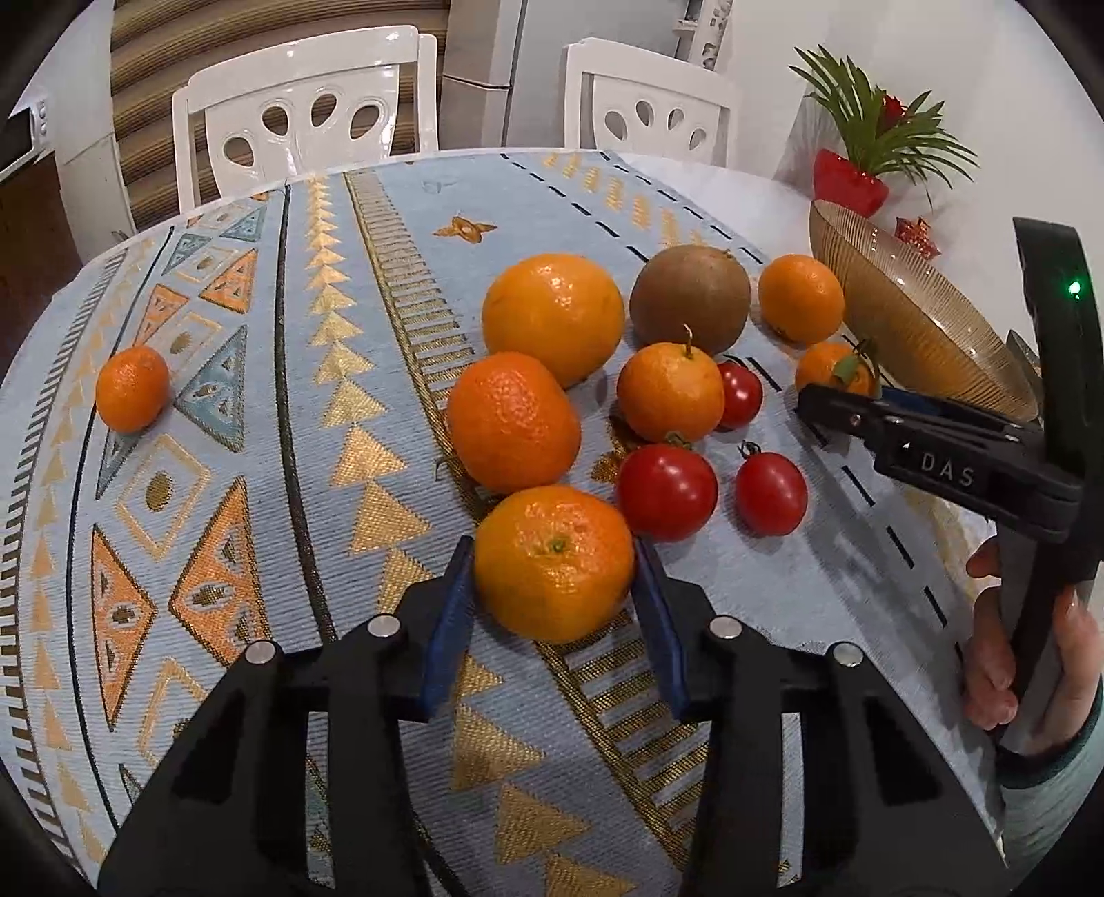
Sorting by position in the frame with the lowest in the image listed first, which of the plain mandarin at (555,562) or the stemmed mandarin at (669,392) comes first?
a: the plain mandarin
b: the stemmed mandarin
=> a
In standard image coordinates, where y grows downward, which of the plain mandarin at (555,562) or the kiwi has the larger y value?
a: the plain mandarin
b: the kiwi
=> a
